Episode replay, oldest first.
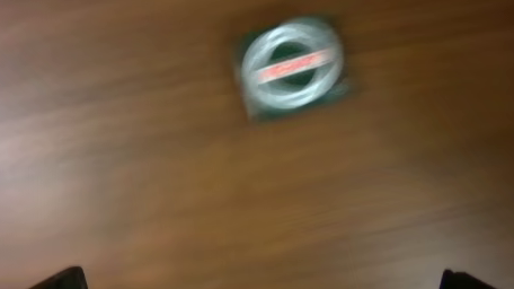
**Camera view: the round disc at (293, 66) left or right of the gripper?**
right

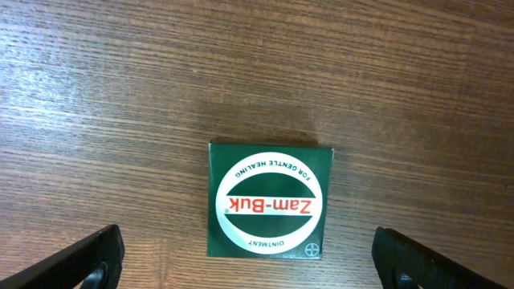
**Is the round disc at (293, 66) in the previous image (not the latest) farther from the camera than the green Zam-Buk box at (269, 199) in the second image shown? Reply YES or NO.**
YES

